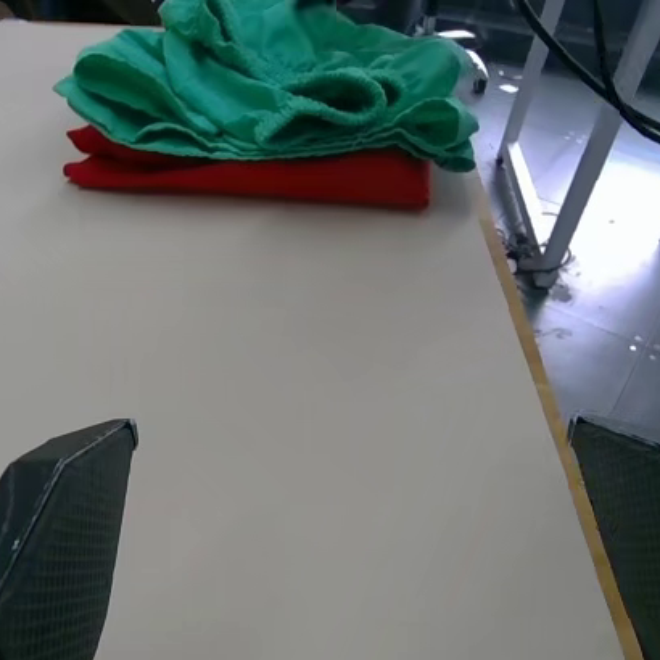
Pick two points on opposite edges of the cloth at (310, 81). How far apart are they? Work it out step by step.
True size ≈ 20.5 cm
Edges: (73, 71), (453, 88)
Size in pixels = √((453 - 73)² + (88 - 71)²) = 380 px
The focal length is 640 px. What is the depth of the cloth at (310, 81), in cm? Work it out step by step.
Distance from the camera = focal length · true size / size in pixels = 640 · 20.5 / 380 = 34.5 cm
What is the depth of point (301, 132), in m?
0.336
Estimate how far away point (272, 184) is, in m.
0.346
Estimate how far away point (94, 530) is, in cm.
8.1
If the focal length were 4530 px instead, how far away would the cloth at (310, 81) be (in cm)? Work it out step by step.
Distance from the camera = focal length · true size / size in pixels = 4530 · 20.5 / 380 = 244.4 cm
